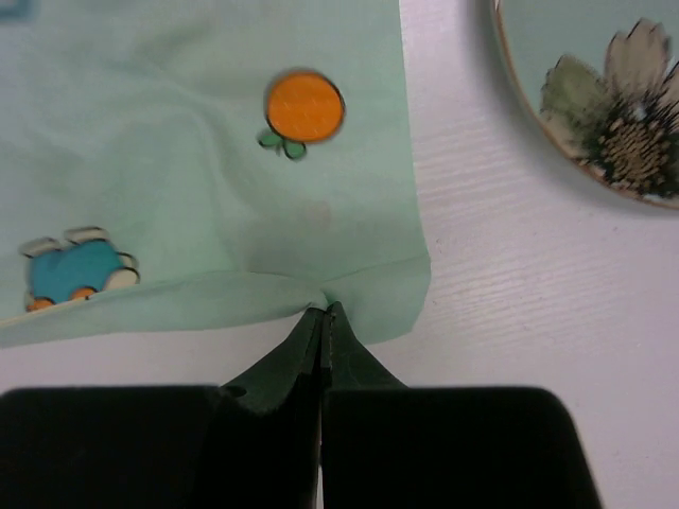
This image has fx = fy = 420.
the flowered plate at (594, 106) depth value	17.8 centimeters
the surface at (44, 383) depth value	22.9 centimeters
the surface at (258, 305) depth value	20.0 centimeters
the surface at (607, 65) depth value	17.7 centimeters
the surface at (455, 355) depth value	22.1 centimeters
